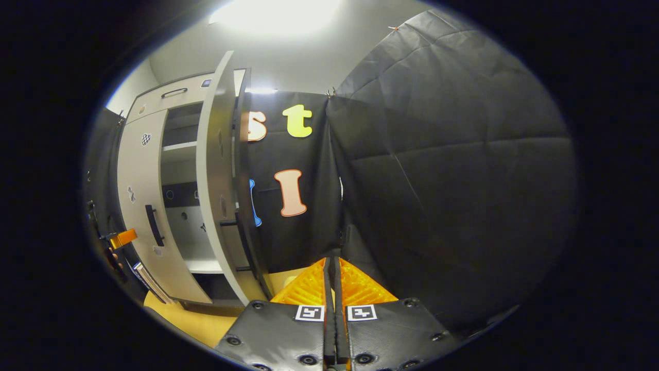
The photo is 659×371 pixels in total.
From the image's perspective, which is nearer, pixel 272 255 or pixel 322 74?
pixel 272 255

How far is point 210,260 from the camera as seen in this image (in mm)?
441

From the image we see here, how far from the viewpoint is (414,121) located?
40.0 centimetres

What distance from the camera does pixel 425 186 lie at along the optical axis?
15.90 inches

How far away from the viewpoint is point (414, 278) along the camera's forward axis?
0.485 metres

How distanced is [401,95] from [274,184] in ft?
2.639

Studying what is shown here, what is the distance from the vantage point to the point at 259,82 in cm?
87.6

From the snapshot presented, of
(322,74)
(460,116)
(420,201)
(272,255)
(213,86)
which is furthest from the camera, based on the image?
(322,74)

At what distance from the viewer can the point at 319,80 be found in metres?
1.064

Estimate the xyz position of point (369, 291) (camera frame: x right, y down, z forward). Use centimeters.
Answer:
(2.3, 6.9, 8.0)

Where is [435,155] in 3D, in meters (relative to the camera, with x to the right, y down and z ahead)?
(0.267, -0.098, 0.354)

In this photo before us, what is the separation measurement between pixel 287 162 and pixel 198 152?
2.684 ft

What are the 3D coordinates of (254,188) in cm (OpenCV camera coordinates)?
(-43.1, -0.5, 85.5)

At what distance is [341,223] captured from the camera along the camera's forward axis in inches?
42.32

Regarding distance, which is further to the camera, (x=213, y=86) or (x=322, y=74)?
(x=322, y=74)

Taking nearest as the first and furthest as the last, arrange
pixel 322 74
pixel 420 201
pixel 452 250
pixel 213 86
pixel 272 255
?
pixel 213 86 → pixel 452 250 → pixel 420 201 → pixel 272 255 → pixel 322 74

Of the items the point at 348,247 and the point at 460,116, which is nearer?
the point at 460,116

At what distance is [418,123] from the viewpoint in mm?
387

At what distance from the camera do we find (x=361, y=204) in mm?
829

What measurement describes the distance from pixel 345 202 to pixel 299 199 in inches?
11.35

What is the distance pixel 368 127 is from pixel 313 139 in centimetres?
48.1

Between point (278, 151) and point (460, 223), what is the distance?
946 millimetres

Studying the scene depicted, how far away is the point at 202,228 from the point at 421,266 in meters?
0.925
